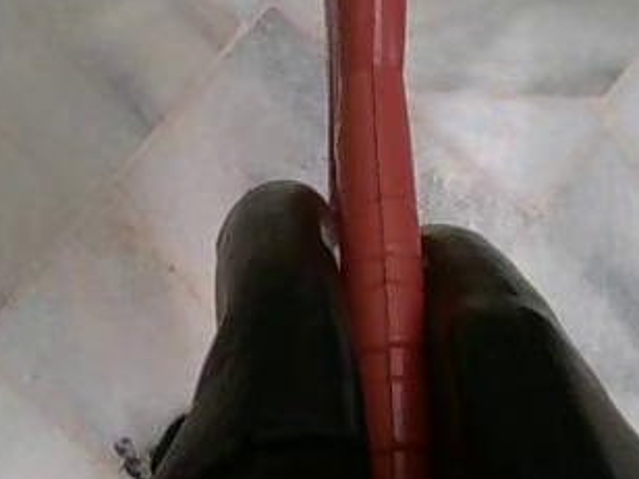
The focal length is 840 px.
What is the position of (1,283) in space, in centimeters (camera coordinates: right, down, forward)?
(-23.8, 3.2, 61.2)

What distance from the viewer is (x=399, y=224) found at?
0.254ft

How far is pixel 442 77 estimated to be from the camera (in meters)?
0.653

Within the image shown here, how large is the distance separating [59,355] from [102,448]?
7.7cm

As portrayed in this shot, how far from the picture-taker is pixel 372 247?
7.6 centimetres

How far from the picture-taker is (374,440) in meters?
0.068

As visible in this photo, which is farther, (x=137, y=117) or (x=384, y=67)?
(x=137, y=117)

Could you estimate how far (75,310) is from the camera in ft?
2.018

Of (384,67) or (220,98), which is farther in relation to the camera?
(220,98)

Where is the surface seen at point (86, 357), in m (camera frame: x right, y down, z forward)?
(-0.173, 0.088, 0.612)

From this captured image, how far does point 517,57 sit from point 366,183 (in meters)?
0.612

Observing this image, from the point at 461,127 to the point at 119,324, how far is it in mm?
297

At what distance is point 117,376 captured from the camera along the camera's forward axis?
613 mm

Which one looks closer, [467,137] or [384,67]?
[384,67]

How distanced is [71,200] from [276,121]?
0.544 ft

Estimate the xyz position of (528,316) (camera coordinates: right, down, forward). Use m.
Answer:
(0.017, 0.006, 0.069)

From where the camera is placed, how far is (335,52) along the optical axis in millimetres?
88

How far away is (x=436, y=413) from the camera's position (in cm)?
6.7

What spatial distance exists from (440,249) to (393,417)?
0.019 m

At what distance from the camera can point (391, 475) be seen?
6.7 centimetres
